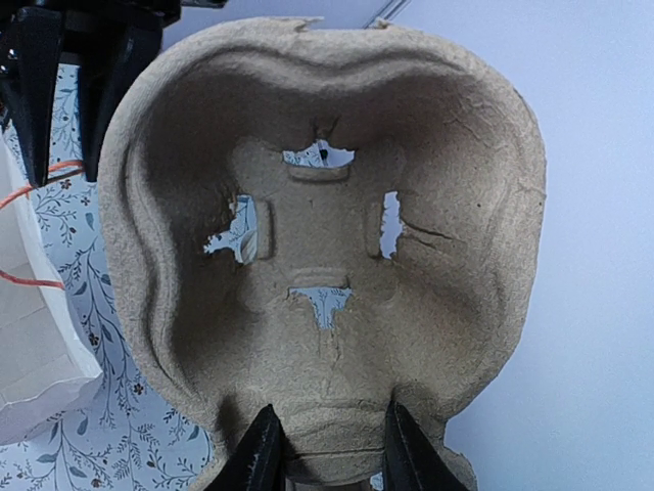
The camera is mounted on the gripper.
Work out whether pixel (128, 172) or the pulp cup carrier at (460, 257) is the more distant one.
The pulp cup carrier at (460, 257).
For pixel (323, 359) and pixel (611, 308), which is farther from the camera?
Pixel (611, 308).
Pixel (234, 442) is how far from the camera? Report lengths in meters. Round it.
0.08 m.
Say the depth of pixel (190, 390). Report lengths in meters. Round it.
0.08 m.
